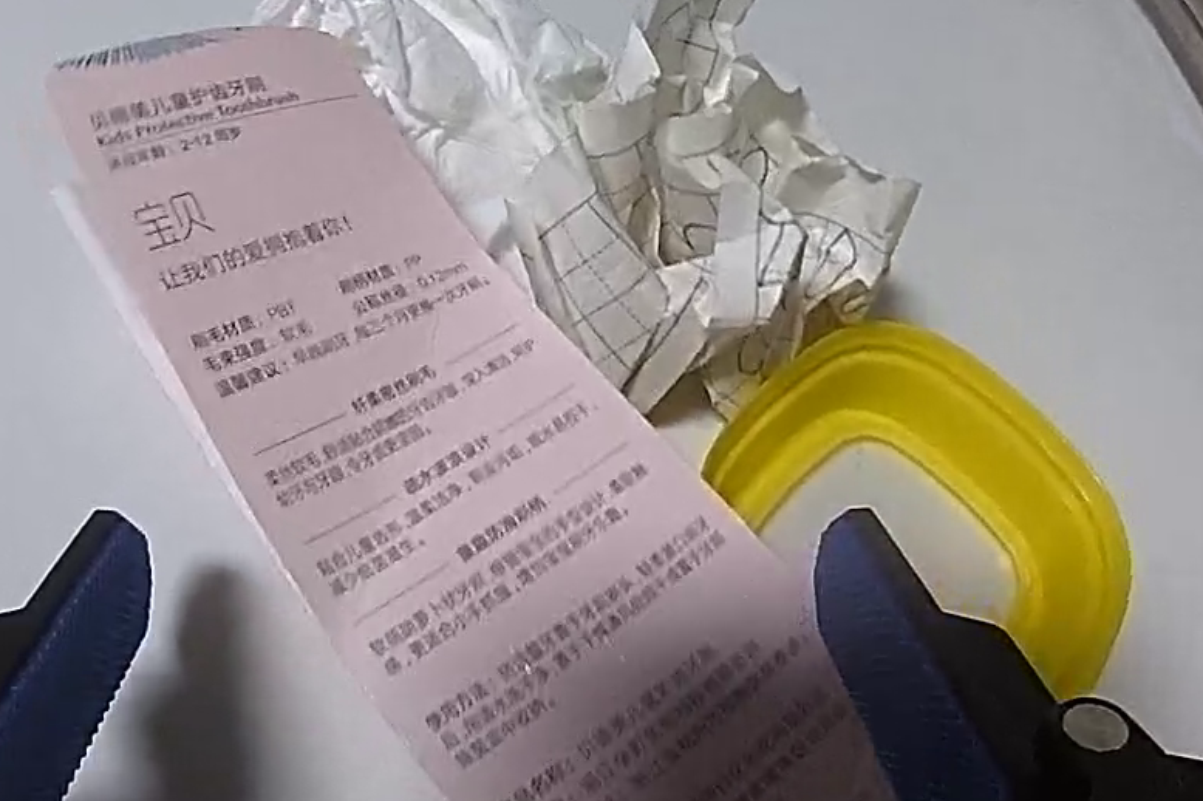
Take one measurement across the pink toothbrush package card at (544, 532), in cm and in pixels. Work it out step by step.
Physical size ≈ 5.2 cm
Edge pixels: (359, 686), (660, 436)
Size in pixels = √((660 − 359)² + (686 − 436)²) = 391 px
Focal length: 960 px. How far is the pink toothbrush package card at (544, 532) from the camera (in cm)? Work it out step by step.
Depth = focal length × physical size ÷ size in pixels = 960 × 5.2 ÷ 391 = 12.8 cm
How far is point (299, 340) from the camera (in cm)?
12.8
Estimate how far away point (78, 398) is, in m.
0.146
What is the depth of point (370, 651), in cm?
11.4
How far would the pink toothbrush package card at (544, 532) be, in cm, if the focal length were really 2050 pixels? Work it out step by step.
Depth = focal length × physical size ÷ size in pixels = 2050 × 5.2 ÷ 391 = 27.3 cm
